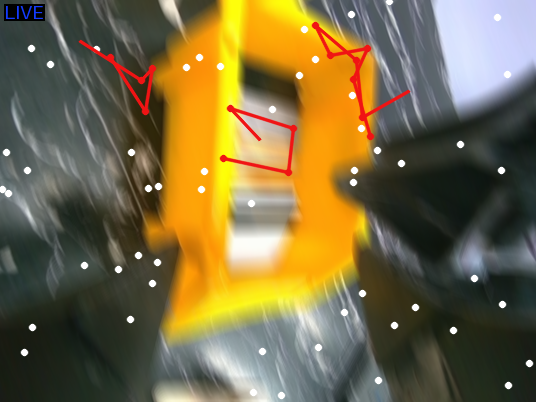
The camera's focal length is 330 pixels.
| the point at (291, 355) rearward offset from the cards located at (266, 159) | 2.7in |
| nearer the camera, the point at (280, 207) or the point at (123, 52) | The point at (123, 52) |
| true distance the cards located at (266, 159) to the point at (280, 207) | 1.4in |
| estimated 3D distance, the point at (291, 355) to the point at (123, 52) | 10.5in |
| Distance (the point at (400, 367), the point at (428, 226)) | 3.7in |
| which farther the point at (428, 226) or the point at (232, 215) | The point at (232, 215) |
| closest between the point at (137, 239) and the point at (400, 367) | The point at (400, 367) |
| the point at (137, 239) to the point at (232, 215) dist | 2.3in |
